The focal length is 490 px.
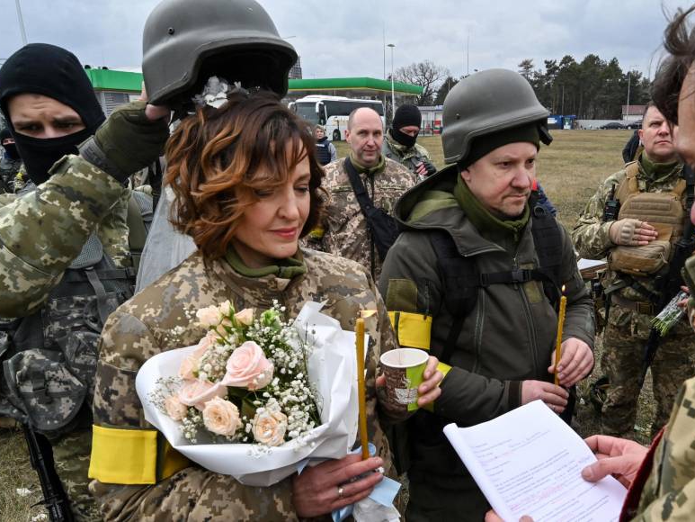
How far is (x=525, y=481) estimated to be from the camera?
57.9 inches

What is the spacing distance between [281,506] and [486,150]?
176 cm

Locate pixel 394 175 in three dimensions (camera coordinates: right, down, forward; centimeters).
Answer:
(52, -95, 545)

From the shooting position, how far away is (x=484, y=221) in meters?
2.33

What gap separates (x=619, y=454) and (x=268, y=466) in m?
1.19

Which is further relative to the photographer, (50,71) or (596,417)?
(596,417)

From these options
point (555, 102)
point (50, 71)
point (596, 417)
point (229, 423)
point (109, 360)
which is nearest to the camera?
point (229, 423)

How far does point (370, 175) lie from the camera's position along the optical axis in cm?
537

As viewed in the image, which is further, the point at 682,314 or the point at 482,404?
the point at 682,314

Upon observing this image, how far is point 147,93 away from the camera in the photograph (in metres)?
1.82

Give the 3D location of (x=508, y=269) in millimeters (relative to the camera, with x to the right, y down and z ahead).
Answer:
(747, 40, 2268)

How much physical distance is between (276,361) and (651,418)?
15.1 feet

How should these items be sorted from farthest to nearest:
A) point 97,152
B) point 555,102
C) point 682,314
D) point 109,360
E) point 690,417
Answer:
point 555,102 > point 682,314 > point 97,152 > point 109,360 > point 690,417

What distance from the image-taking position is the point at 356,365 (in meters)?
1.41

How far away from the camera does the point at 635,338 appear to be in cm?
393

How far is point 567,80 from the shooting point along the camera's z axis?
235 feet

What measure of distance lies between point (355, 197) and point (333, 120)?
28.2 m

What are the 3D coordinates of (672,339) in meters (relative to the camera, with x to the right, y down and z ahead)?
(2.56, 0.62, 3.80)

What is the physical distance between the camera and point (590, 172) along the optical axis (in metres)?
21.1

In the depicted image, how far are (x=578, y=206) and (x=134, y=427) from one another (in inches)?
548

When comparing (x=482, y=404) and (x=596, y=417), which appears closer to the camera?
(x=482, y=404)

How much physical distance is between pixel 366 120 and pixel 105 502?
4707mm

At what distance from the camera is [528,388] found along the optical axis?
2099 millimetres
